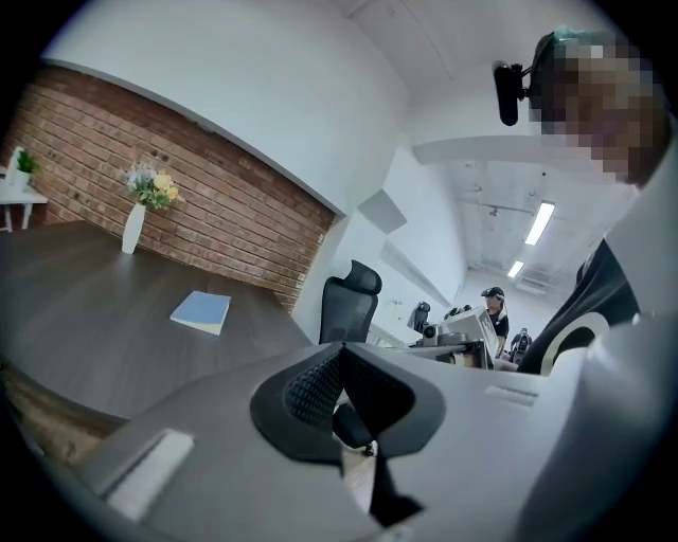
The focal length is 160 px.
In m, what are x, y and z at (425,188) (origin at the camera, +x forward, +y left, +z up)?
(1.608, -0.967, 0.937)

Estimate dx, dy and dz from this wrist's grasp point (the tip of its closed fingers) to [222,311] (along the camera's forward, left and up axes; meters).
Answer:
(0.350, 0.409, -0.089)

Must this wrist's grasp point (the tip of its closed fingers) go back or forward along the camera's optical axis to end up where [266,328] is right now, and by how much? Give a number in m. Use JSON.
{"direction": "forward", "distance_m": 0.427}

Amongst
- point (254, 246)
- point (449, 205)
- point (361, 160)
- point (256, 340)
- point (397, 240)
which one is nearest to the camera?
point (256, 340)

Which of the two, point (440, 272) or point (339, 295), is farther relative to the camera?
point (440, 272)

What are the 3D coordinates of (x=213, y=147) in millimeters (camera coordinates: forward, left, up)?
(555, 645, 617)

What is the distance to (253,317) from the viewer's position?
0.570m

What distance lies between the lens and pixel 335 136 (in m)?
0.814

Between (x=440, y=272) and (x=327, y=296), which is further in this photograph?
(x=440, y=272)

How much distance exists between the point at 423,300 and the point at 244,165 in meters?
3.276

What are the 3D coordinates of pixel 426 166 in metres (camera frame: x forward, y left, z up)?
(1.529, -0.978, 1.193)

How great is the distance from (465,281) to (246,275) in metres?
6.340

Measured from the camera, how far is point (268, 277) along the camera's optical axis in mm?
958

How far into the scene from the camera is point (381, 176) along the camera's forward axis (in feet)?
2.977

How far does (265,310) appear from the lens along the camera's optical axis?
2.212ft

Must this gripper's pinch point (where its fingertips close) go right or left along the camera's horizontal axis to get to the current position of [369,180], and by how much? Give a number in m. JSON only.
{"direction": "right", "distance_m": 0.175}

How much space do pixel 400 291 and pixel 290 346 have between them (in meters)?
1.934

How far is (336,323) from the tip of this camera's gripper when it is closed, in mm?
813

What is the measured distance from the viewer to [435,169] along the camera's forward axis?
66.99 inches

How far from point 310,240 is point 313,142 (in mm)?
617

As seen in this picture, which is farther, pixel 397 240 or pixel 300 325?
pixel 397 240

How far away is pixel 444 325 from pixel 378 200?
931 mm

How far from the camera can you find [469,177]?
176.9cm

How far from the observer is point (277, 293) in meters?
1.025

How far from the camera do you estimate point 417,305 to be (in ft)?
9.144

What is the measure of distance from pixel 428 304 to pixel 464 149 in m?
2.848

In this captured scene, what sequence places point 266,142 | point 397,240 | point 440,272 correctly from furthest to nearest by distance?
point 440,272, point 397,240, point 266,142
